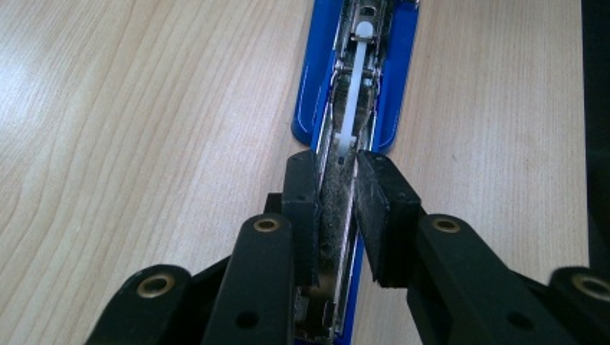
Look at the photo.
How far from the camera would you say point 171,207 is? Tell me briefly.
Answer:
Maybe 14.2 centimetres.
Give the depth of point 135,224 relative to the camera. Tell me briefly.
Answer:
Its depth is about 14.0 centimetres.
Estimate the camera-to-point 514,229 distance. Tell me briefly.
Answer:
About 14.2 centimetres.
